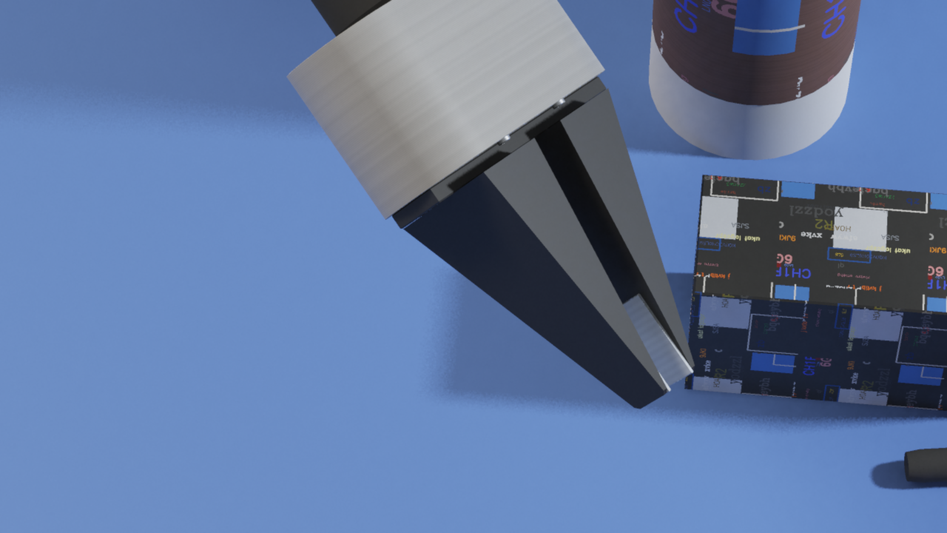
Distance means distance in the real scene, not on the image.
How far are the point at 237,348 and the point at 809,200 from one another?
0.813ft

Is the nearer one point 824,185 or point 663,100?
point 824,185

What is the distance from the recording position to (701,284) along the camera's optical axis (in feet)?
4.451

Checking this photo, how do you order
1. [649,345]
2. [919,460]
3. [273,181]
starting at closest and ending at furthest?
[649,345] < [919,460] < [273,181]

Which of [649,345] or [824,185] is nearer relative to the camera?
[649,345]

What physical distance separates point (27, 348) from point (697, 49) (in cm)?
30.8

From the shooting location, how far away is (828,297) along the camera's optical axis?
135.3cm

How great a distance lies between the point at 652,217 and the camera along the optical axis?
4.802 feet

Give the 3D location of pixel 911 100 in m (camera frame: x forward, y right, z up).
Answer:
(1.498, 0.193, 0.073)

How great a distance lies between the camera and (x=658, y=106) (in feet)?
4.897

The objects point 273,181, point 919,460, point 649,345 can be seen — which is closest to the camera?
point 649,345

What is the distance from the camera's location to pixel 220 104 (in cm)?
149.8

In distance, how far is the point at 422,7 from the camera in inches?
46.07

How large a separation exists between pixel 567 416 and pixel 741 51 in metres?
0.168

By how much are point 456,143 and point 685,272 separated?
31.0 centimetres

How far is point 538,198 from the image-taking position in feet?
3.851

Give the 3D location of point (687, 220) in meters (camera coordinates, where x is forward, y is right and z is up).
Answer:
(1.463, 0.092, 0.020)

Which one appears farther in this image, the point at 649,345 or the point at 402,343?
the point at 402,343

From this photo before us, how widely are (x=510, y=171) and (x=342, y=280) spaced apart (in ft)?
0.949

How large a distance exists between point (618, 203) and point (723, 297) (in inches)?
6.50

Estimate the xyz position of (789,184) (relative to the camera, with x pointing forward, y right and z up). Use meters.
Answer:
(1.383, 0.128, 0.033)

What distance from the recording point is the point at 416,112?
115.5 cm

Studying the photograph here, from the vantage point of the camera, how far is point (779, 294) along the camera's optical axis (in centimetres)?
135.4
